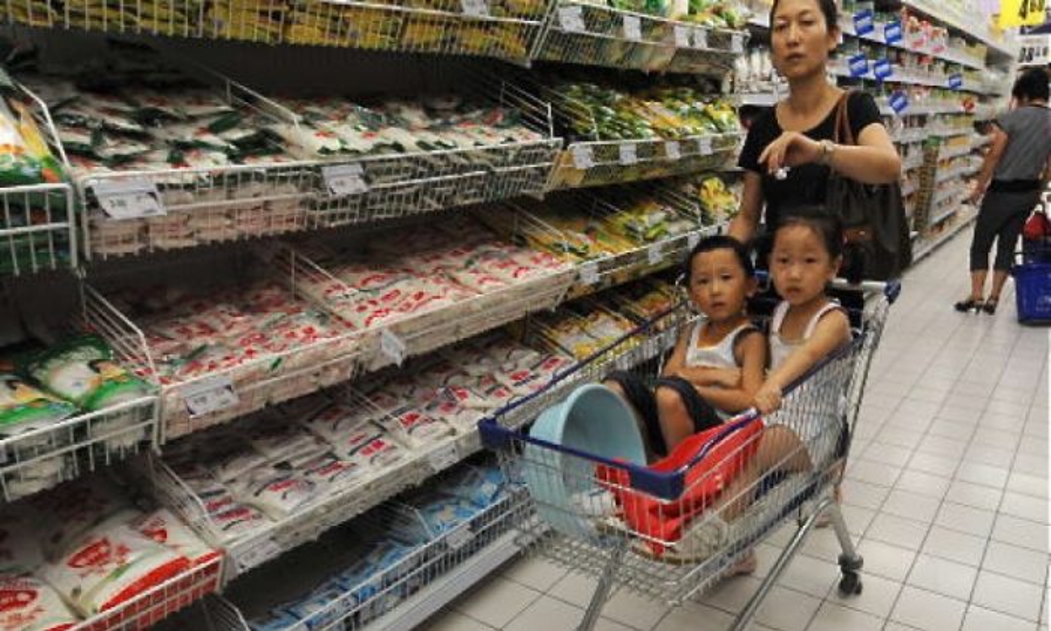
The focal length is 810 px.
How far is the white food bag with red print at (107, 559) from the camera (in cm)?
152.4
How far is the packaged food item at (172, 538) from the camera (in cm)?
162.8
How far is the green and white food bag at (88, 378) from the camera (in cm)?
145.5
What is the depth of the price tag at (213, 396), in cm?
155.0
